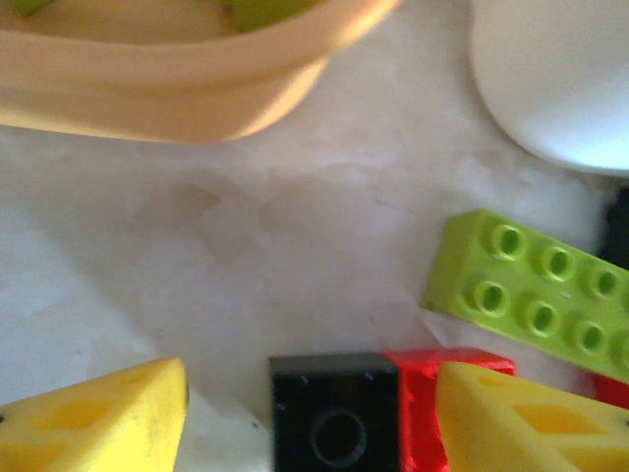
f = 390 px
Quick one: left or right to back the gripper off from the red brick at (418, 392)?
left
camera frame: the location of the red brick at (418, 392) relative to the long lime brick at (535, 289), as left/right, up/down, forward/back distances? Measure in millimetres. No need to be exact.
left by 34 millimetres / down by 26 millimetres / back by 6 millimetres
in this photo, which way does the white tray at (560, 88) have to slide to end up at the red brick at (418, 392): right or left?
left
